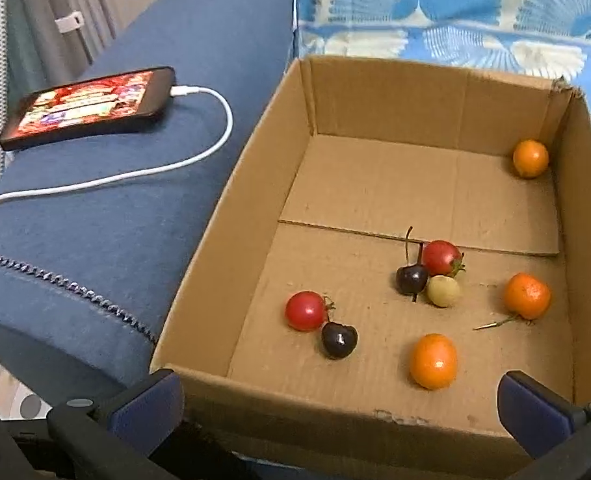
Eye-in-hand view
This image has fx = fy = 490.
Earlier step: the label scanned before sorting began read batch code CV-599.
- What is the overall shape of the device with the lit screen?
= Rectangular with rounded corners
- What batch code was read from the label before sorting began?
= CV-599
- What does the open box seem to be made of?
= Brown cardboard
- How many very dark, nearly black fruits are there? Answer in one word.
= Two
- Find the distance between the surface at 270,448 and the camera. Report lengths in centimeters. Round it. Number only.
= 32
